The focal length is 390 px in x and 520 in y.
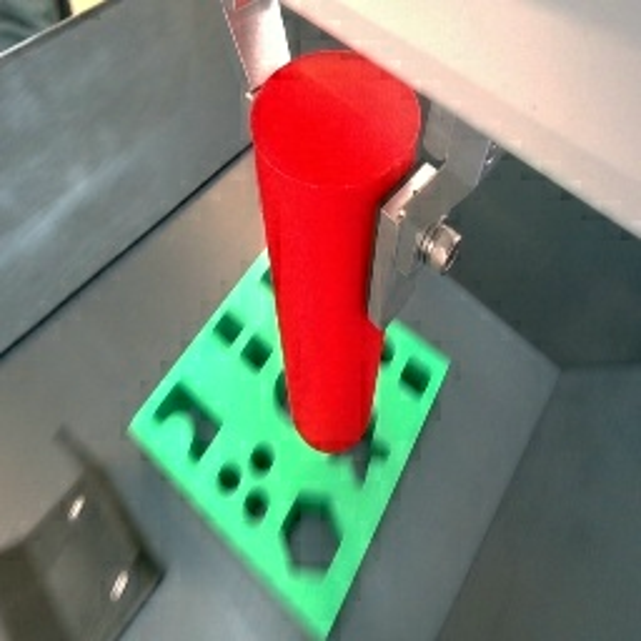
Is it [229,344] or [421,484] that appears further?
[229,344]

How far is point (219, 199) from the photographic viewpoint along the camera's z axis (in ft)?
1.859

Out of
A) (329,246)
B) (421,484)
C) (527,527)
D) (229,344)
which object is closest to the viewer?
(329,246)

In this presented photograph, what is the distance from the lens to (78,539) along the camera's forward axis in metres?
0.368

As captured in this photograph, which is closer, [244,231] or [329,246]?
[329,246]

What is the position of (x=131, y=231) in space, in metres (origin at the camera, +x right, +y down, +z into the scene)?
(-0.245, -0.090, 0.524)

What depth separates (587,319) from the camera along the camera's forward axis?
0.412m

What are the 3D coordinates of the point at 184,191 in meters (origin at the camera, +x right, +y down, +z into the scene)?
(-0.186, -0.139, 0.560)

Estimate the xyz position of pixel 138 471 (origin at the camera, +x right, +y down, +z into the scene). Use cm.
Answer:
(-18.1, 11.8, 40.3)

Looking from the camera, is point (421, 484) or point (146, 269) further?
point (146, 269)

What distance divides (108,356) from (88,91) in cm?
26.1

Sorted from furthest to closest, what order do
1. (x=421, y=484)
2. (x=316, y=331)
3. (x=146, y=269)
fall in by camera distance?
(x=146, y=269)
(x=421, y=484)
(x=316, y=331)

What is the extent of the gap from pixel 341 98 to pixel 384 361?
0.330 m

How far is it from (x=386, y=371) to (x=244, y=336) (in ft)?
0.496

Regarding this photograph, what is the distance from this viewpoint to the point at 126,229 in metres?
0.521

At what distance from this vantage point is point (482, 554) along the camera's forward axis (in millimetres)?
367

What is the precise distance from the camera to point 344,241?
0.116 m

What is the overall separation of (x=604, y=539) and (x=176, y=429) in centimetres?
37.0

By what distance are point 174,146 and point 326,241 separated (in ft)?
1.676

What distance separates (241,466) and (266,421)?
39 millimetres

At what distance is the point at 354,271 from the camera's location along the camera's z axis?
12.5 cm

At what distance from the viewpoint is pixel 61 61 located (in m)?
0.481

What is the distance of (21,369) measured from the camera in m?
0.451
